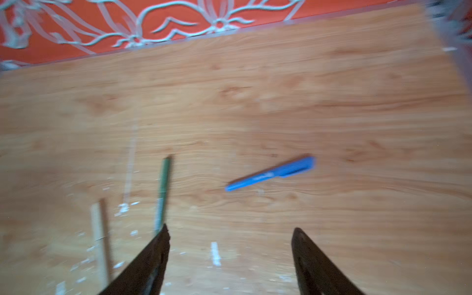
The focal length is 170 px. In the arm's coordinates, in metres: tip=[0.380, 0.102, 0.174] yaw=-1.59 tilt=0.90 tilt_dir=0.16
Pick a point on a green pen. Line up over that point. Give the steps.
Green pen: pixel (163, 191)
Spot straight below the gripper: (253, 226)
Error right in the image ≈ -0.141 m
Error up in the image ≈ 0.049 m
Image right, in the arm's axes = (cos(yaw), sin(yaw)) = (cos(-1.59), sin(-1.59)) = (-0.019, -1.000)
Image up, in the arm's axes = (-sin(yaw), cos(yaw)) = (1.000, -0.019)
Move = error right × image right + error up × image up = -0.141 × (-0.019, -1.000) + 0.049 × (1.000, -0.019) = (0.052, 0.140) m
Goal = tip + move = (0.380, 0.102) + (0.052, 0.140) = (0.432, 0.242) m
Length of the move = √(0.052² + 0.140²) = 0.149 m
Lined up to begin with (within 0.02 m)? 0.149 ≥ 0.02, so no
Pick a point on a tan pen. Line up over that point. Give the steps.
Tan pen: pixel (98, 235)
Spot straight below the gripper: (253, 226)
Error right in the image ≈ -0.256 m
Error up in the image ≈ -0.012 m
Image right, in the arm's axes = (cos(yaw), sin(yaw)) = (cos(-1.59), sin(-1.59)) = (-0.019, -1.000)
Image up, in the arm's axes = (-sin(yaw), cos(yaw)) = (1.000, -0.019)
Move = error right × image right + error up × image up = -0.256 × (-0.019, -1.000) + (-0.012) × (1.000, -0.019) = (-0.007, 0.256) m
Goal = tip + move = (0.380, 0.102) + (-0.007, 0.256) = (0.373, 0.358) m
Length of the move = √((-0.007)² + 0.256²) = 0.256 m
Lined up to begin with (within 0.02 m)? 0.256 ≥ 0.02, so no
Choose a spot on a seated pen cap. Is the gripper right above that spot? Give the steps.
Seated pen cap: pixel (298, 165)
Spot straight below the gripper: (253, 226)
Error right in the image ≈ 0.074 m
Error up in the image ≈ 0.077 m
Image right, in the arm's axes = (cos(yaw), sin(yaw)) = (cos(-1.59), sin(-1.59)) = (-0.019, -1.000)
Image up, in the arm's axes = (-sin(yaw), cos(yaw)) = (1.000, -0.019)
Move = error right × image right + error up × image up = 0.074 × (-0.019, -1.000) + 0.077 × (1.000, -0.019) = (0.076, -0.075) m
Goal = tip + move = (0.380, 0.102) + (0.076, -0.075) = (0.456, 0.027) m
Length of the move = √(0.076² + (-0.075)²) = 0.107 m
Lined up (within 0.02 m)? 0.107 ≥ 0.02, so no
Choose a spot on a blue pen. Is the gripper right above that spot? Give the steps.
Blue pen: pixel (271, 173)
Spot straight below the gripper: (253, 226)
Error right in the image ≈ 0.033 m
Error up in the image ≈ 0.068 m
Image right, in the arm's axes = (cos(yaw), sin(yaw)) = (cos(-1.59), sin(-1.59)) = (-0.019, -1.000)
Image up, in the arm's axes = (-sin(yaw), cos(yaw)) = (1.000, -0.019)
Move = error right × image right + error up × image up = 0.033 × (-0.019, -1.000) + 0.068 × (1.000, -0.019) = (0.067, -0.034) m
Goal = tip + move = (0.380, 0.102) + (0.067, -0.034) = (0.447, 0.068) m
Length of the move = √(0.067² + (-0.034)²) = 0.075 m
Lined up (within 0.02 m)? 0.075 ≥ 0.02, so no
